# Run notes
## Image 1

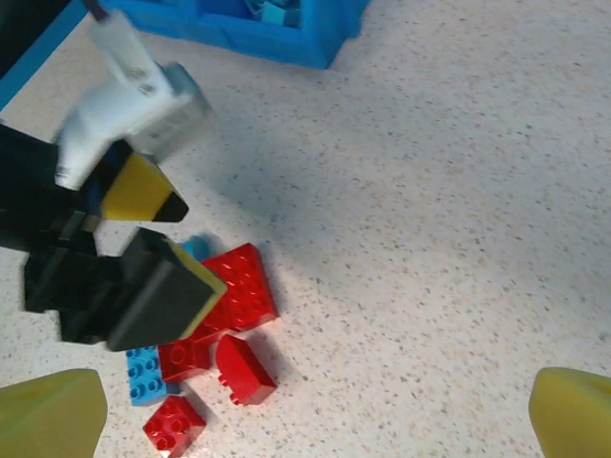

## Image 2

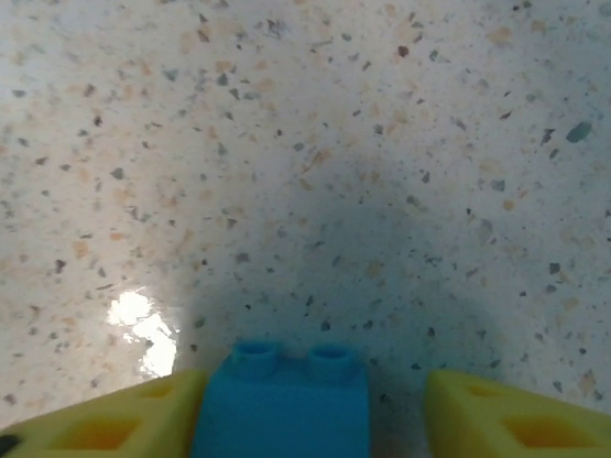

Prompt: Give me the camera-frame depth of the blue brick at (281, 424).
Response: 8.1 cm

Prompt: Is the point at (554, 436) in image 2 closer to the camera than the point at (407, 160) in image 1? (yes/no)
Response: Yes

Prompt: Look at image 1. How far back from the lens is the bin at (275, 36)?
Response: 39.0 cm

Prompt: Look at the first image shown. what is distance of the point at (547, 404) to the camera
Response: 8.7 cm

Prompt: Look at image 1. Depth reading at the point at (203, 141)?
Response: 44.1 cm

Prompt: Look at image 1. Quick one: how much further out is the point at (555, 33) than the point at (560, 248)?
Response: 6.7 cm

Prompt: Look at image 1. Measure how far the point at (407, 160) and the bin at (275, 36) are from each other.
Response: 16.5 cm

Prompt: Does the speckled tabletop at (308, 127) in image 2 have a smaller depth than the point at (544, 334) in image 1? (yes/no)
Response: Yes

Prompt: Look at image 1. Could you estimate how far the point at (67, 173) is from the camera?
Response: 20.0 cm

